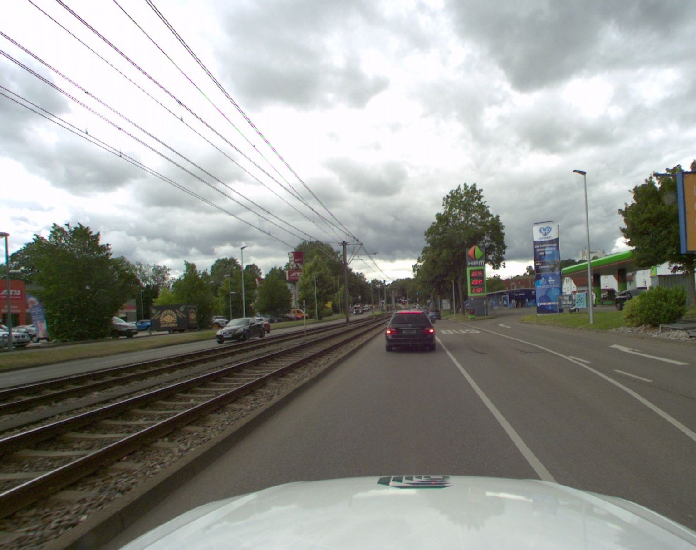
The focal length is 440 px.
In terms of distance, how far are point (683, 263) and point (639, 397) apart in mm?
22087

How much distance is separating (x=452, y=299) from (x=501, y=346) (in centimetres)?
5267

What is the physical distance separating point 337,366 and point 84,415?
587 centimetres

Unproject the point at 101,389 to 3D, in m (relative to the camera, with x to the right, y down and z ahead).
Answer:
(-5.09, 2.42, 9.97)

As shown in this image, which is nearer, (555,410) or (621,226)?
(555,410)

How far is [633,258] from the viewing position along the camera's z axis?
22.2m

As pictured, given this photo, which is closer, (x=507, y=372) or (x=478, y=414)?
(x=478, y=414)

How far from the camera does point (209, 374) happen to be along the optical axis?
11.3 meters

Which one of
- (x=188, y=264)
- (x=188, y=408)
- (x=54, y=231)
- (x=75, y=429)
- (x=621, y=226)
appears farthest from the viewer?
(x=188, y=264)

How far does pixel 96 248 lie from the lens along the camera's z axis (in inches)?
1289

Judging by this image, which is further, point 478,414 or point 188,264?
point 188,264

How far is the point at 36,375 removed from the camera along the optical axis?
16.8 meters

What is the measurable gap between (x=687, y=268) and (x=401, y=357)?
20.9 meters

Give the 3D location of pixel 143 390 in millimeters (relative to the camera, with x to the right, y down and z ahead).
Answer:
(-3978, 2282, 9258)

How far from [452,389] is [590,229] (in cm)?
1829

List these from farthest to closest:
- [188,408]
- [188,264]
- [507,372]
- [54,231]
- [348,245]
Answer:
1. [188,264]
2. [348,245]
3. [54,231]
4. [507,372]
5. [188,408]

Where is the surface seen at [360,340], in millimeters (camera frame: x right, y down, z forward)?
(752, 3093, 20774)

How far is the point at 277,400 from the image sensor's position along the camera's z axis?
700 centimetres

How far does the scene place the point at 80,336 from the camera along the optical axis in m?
33.2

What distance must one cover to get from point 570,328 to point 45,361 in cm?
2524

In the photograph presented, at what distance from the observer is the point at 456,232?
4781 cm

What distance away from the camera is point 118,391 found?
30.4 ft

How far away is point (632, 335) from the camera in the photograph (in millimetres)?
15783
